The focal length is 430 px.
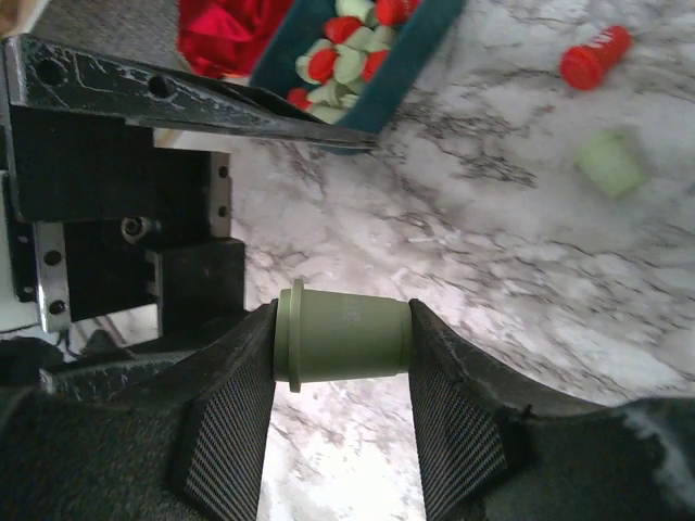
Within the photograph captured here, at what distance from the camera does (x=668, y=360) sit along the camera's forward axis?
0.266 meters

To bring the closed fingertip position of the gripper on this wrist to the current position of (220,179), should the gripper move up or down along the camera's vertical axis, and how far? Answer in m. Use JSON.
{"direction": "up", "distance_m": 0.060}

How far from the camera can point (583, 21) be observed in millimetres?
359

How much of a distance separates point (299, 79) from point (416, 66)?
149mm

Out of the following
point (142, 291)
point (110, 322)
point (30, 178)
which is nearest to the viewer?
point (30, 178)

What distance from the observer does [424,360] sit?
11.4cm

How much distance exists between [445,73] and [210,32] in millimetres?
320

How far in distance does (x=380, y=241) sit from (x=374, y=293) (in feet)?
0.162

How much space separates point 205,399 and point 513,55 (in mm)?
414

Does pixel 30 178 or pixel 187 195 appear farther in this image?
pixel 187 195

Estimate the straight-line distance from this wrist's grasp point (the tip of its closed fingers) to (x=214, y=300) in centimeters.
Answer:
9.1

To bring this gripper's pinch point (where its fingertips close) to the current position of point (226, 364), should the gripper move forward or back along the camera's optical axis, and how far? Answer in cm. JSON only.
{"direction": "back", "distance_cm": 5.9}

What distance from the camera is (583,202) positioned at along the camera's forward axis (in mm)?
317

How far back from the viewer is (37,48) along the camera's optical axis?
13.0 centimetres

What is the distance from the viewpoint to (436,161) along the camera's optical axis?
391mm

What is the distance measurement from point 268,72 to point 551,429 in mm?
491

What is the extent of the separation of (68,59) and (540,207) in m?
0.310

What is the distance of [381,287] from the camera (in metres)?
0.381

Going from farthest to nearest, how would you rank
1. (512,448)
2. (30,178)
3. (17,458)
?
(30,178) > (512,448) > (17,458)

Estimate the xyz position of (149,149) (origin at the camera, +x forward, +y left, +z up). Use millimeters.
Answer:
(175, 83, 47)

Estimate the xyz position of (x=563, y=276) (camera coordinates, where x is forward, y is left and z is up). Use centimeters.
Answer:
(31.0, -15.6, -1.0)

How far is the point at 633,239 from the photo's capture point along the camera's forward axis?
29.4cm

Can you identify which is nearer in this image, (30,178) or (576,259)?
(30,178)

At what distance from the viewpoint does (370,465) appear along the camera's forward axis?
341 mm

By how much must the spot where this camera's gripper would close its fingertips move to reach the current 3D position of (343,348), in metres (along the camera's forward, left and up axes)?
(-0.021, -0.004, -0.008)

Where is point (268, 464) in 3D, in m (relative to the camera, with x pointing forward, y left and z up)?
(0.387, 0.074, -0.184)

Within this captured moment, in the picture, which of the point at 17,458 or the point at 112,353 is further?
the point at 112,353
